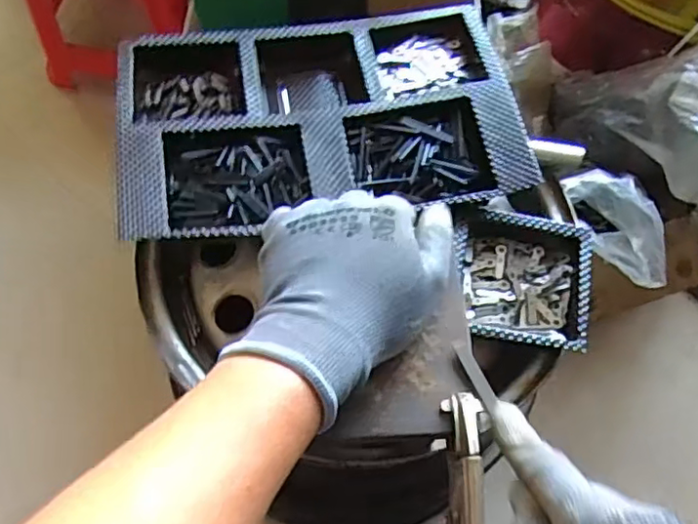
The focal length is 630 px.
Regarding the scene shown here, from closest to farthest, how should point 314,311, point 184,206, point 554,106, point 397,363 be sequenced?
point 314,311 → point 397,363 → point 184,206 → point 554,106

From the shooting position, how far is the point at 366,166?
1.703 ft

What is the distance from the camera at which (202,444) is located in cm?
25.1

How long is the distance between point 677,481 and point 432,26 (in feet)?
2.060

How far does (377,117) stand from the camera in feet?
1.753

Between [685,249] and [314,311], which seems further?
[685,249]

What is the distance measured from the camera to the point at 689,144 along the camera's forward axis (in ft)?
2.357

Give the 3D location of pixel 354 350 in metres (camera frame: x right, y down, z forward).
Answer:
(0.003, 0.042, 0.299)

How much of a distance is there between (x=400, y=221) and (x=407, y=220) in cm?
1.7

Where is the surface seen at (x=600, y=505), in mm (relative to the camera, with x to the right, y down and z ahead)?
(105, 102, 260)

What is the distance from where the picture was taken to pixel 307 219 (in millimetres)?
346

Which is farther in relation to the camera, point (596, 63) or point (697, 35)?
point (596, 63)

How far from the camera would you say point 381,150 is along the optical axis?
52.5 cm

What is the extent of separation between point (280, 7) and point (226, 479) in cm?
49.0

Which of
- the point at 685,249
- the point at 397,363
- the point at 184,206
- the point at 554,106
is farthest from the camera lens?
the point at 554,106

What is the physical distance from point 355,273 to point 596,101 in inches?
23.27

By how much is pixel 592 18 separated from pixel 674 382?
1.691 feet

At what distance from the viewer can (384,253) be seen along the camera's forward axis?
12.86 inches

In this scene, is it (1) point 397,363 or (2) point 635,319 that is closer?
(1) point 397,363

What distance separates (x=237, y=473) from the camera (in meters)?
0.247

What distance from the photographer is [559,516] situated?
0.272 m

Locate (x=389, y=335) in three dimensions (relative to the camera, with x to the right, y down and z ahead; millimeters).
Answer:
(20, 37, 320)

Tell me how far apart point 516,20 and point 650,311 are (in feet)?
1.424
